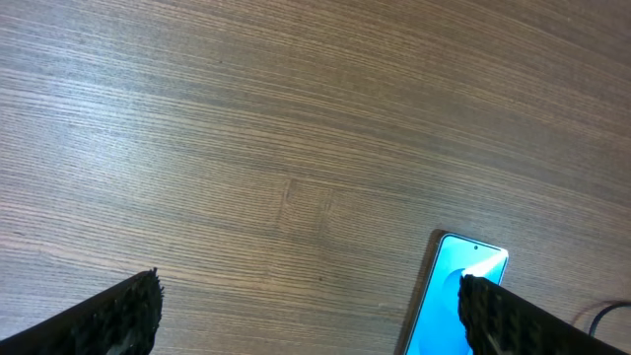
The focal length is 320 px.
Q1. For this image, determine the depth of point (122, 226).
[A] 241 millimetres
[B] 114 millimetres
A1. A

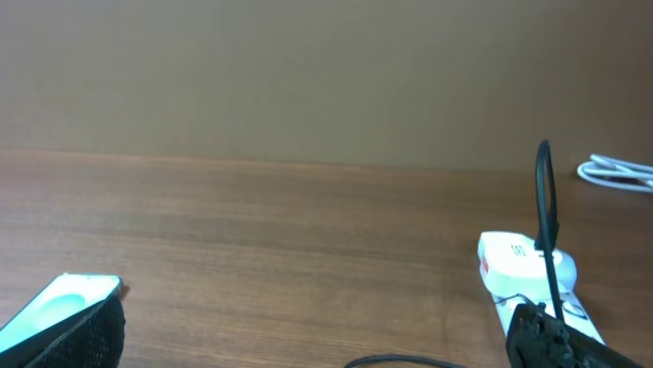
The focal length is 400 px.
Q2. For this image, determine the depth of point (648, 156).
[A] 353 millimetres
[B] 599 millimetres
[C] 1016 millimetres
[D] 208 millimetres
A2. B

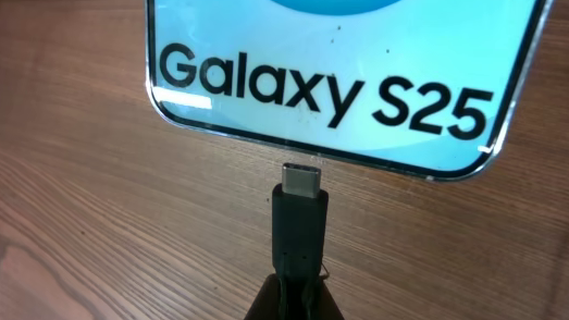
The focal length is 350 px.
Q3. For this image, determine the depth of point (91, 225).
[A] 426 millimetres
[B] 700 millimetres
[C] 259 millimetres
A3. A

